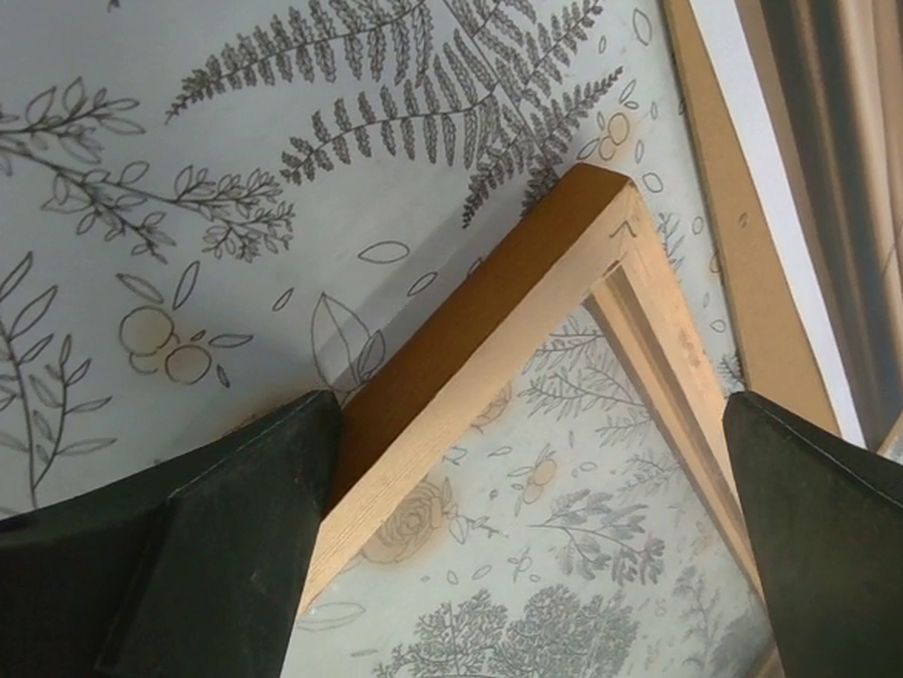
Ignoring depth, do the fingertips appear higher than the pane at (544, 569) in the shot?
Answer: yes
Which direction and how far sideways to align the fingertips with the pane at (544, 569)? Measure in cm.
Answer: right 0.2 centimeters
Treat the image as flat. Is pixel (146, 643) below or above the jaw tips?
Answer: below
